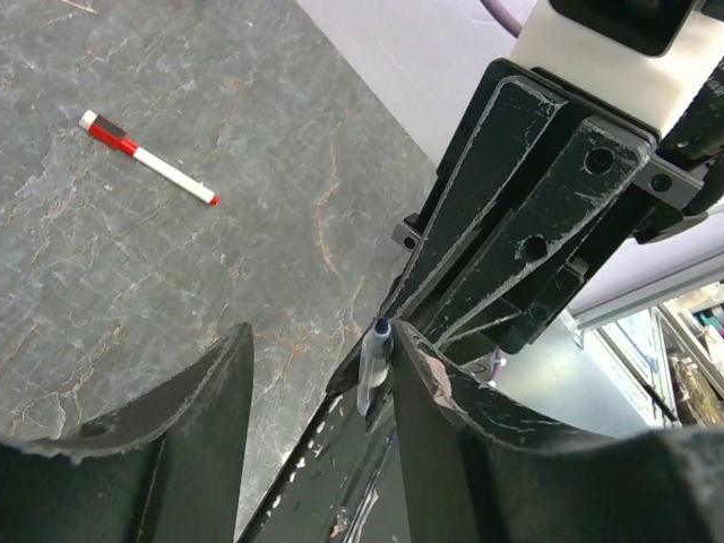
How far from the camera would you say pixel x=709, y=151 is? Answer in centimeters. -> Around 21.7 centimeters.
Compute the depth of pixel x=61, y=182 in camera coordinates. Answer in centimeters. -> Its depth is about 31.1 centimeters.
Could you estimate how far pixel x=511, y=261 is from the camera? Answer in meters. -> Roughly 0.163 meters from the viewpoint.
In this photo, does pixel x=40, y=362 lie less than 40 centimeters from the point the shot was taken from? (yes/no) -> Yes
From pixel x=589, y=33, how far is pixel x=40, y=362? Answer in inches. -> The distance is about 11.6 inches.
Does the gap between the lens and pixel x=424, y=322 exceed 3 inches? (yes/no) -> Yes
